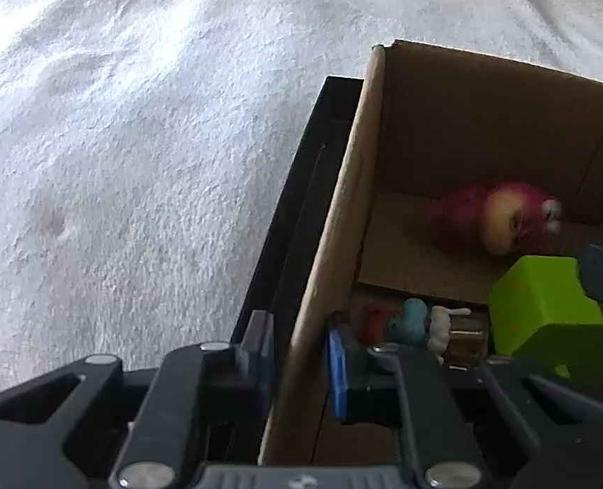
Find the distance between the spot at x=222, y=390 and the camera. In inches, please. about 3.8 inches
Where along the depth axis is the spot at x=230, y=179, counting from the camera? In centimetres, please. about 31.0 centimetres
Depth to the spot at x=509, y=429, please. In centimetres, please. about 7.8 centimetres
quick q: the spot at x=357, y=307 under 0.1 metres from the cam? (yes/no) no
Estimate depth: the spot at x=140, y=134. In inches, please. about 13.6 inches
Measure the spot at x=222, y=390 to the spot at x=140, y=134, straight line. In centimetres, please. about 28.8 centimetres
